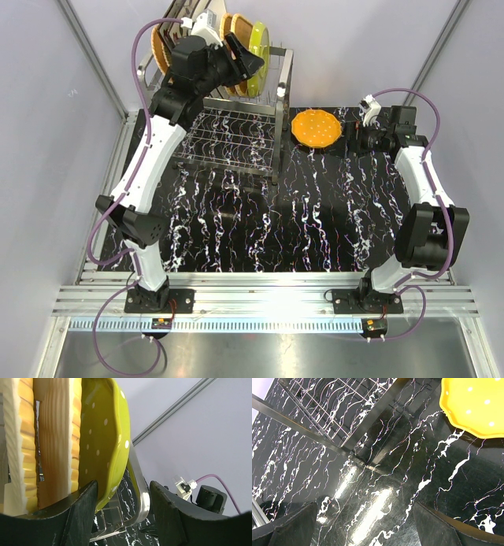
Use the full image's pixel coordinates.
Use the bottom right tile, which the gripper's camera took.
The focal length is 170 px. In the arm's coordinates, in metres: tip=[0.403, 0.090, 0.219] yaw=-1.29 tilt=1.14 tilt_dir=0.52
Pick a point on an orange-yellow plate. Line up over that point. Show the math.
Orange-yellow plate: pixel (476, 404)
Spot straight below the gripper: (415, 513)
Gap right in the image ≈ 0.124 m
Gap up in the image ≈ 0.187 m
Image right, in the arm's axes = (cos(yaw), sin(yaw)) = (cos(-1.29), sin(-1.29)) = (0.277, -0.961)
Image up, in the arm's axes = (-sin(yaw), cos(yaw)) = (0.961, 0.277)
Move = gap right × image right + gap up × image up = 0.124 × (0.277, -0.961) + 0.187 × (0.961, 0.277) = (0.214, -0.067) m
New position = tip + move = (0.403, 0.090) + (0.214, -0.067) = (0.617, 0.023) m
Distance to move = √(0.214² + (-0.067)²) = 0.224 m
Lined up already (within 0.02 m)? 0.224 ≥ 0.02, so no
